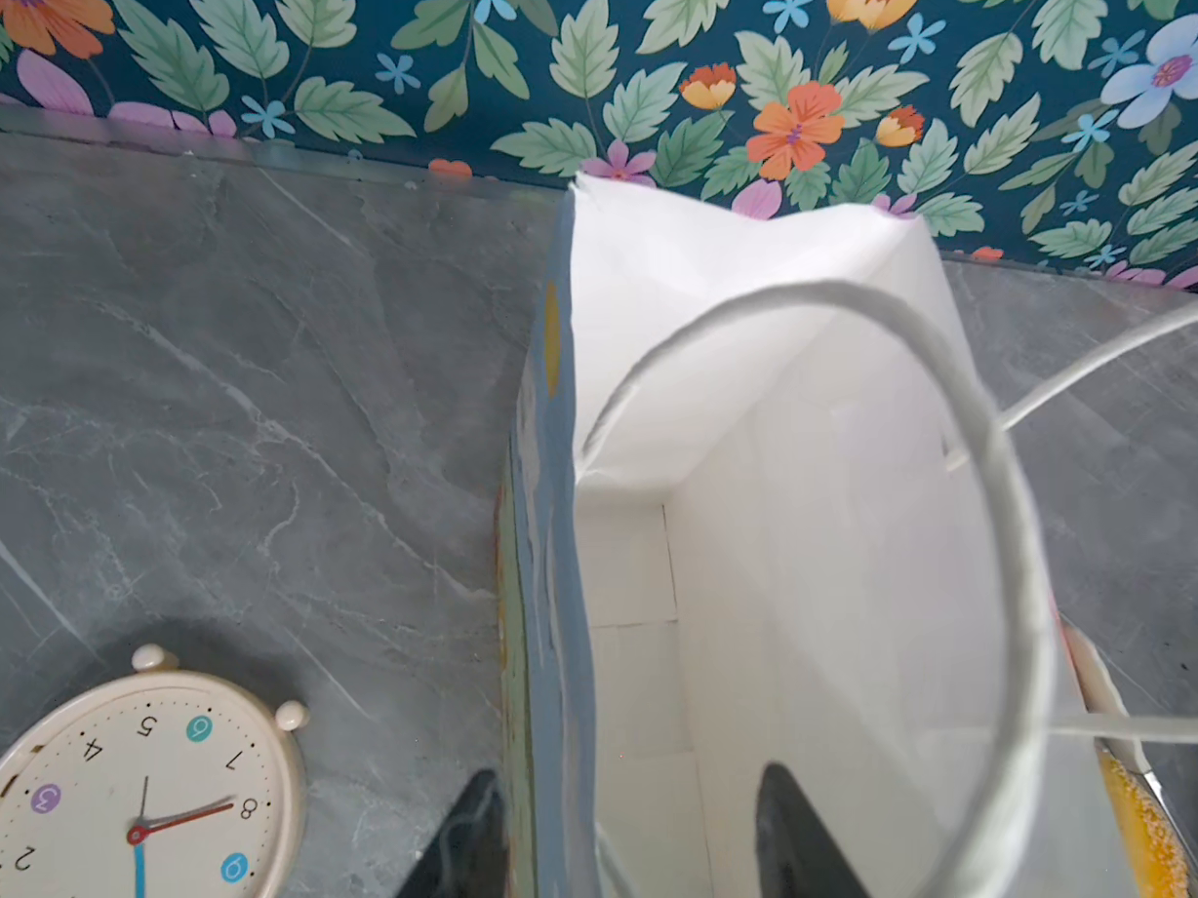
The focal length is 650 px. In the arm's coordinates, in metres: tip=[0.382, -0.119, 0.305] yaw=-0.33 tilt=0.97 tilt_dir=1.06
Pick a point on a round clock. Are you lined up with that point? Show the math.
Round clock: pixel (130, 832)
Going straight down, the gripper lands at: (581, 806)
Offset right in the image ≈ -0.147 m
Offset up in the image ≈ -0.011 m
Image right, in the arm's axes = (cos(yaw), sin(yaw)) = (cos(-0.33), sin(-0.33)) = (0.946, -0.324)
Image up, in the arm's axes = (-sin(yaw), cos(yaw)) = (0.324, 0.946)
Move = offset right · image right + offset up · image up = -0.147 · (0.946, -0.324) + (-0.011) · (0.324, 0.946) = (-0.143, 0.037) m
New position = tip + move = (0.382, -0.119) + (-0.143, 0.037) = (0.239, -0.082) m
Length of the move = √((-0.143)² + 0.037²) = 0.148 m
Lined up (within 0.02 m)? 0.148 ≥ 0.02, so no
